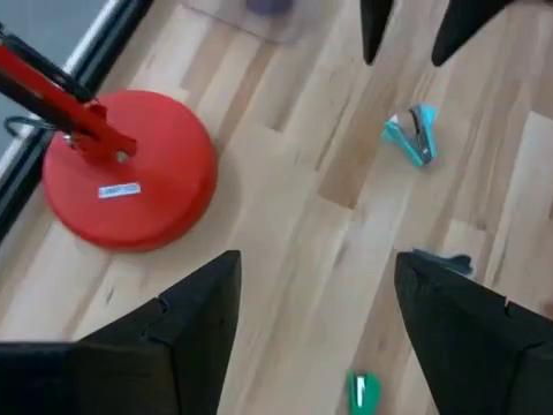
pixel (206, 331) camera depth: 7.5 centimetres
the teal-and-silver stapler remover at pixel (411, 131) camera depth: 36.9 centimetres
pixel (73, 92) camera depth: 24.3 centimetres
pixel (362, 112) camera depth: 37.3 centimetres
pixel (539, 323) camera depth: 6.5 centimetres
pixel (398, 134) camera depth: 35.0 centimetres
